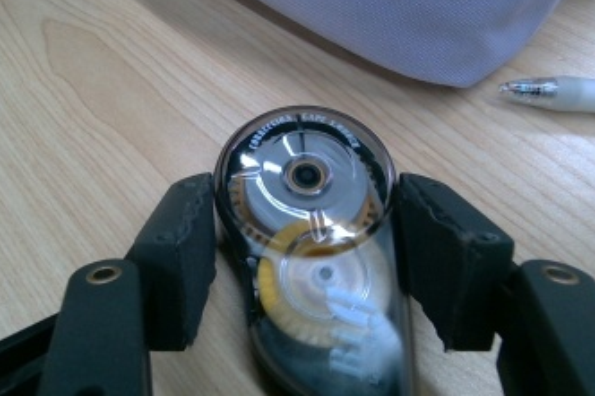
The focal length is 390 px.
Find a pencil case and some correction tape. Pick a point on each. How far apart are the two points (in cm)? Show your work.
Pencil case: pixel (439, 22), depth ~ 11.7 cm
Correction tape: pixel (303, 167), depth ~ 9.2 cm
Difference in the image plane ~ 6.2 cm
Depth difference = 11.7 - 9.2 = 2.5 cm
Distance = sqrt(difference in the image plane**2 + depth difference**2) = sqrt(6.2**2 + 2.5**2) = 6.7 cm
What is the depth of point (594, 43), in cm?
15.3
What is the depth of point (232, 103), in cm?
13.8
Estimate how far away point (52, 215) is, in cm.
11.7
